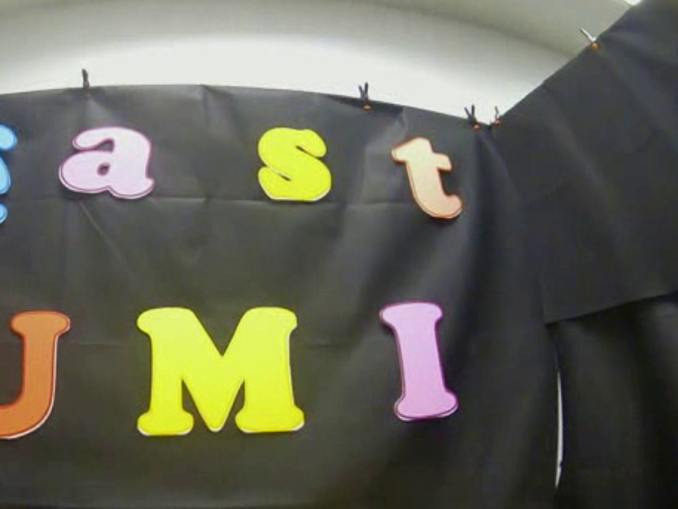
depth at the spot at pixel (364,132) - 1.352 meters
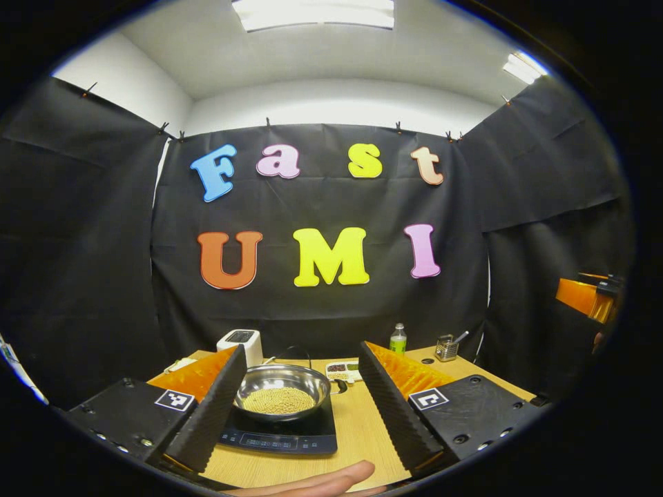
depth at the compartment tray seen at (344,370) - 0.690 meters
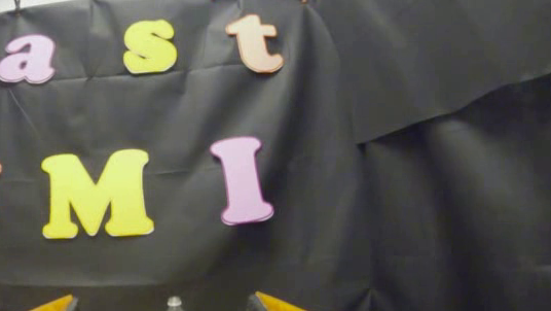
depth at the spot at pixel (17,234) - 0.767 meters
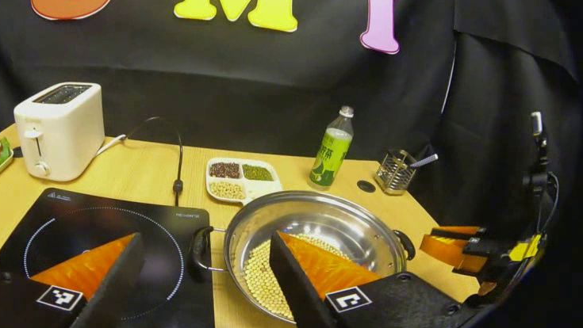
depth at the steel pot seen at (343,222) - 0.400 meters
